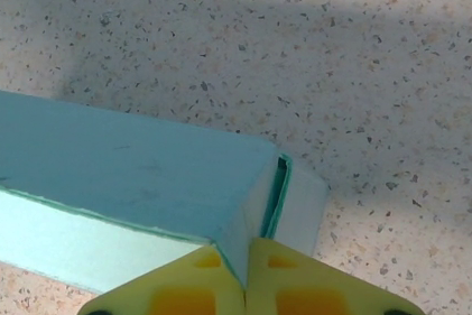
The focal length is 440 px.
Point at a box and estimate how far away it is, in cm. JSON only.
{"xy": [83, 196], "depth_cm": 9.8}
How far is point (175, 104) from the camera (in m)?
0.220
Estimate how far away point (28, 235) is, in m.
0.106
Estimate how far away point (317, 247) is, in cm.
18.8
